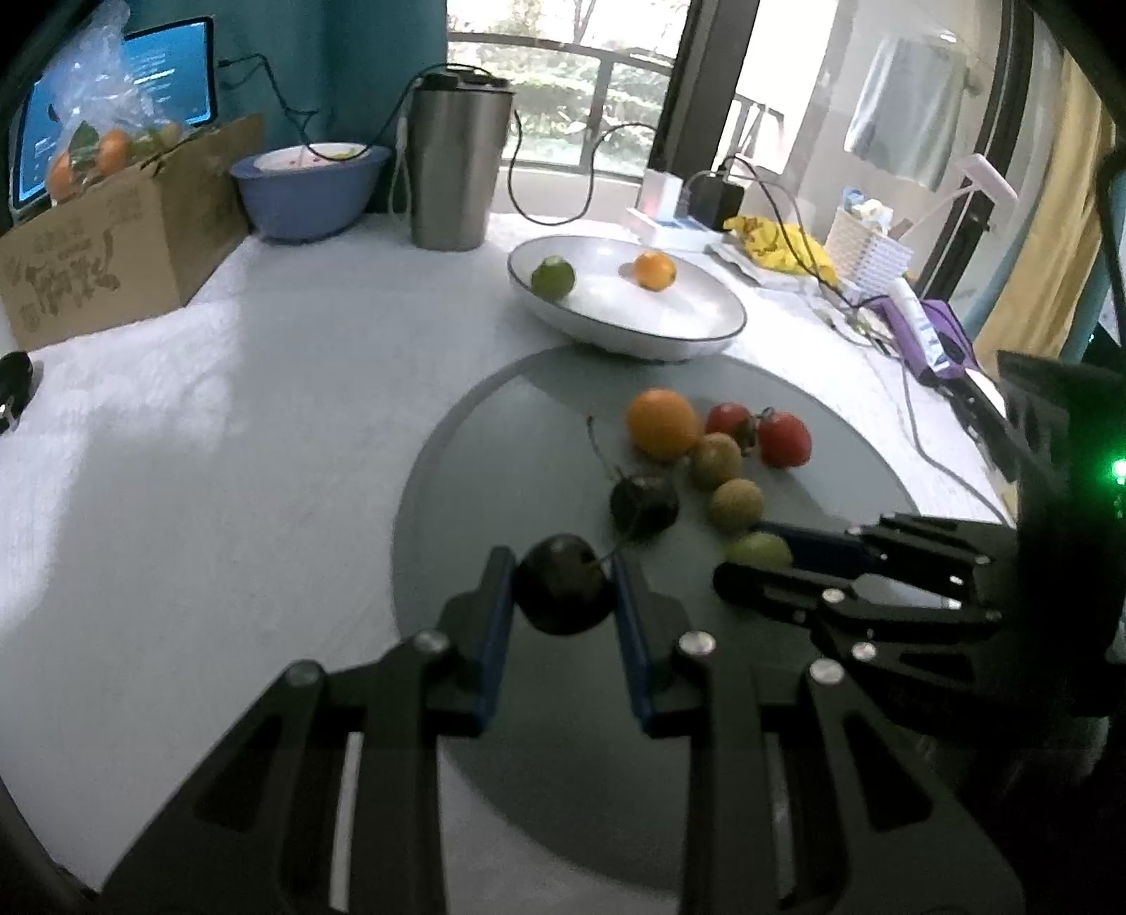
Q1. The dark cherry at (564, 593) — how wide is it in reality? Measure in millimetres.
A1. 25 millimetres

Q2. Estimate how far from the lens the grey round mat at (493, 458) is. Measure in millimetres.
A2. 194 millimetres

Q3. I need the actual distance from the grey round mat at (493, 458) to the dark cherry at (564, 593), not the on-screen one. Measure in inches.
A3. 3.9 inches

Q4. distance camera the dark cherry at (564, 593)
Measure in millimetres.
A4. 106 millimetres

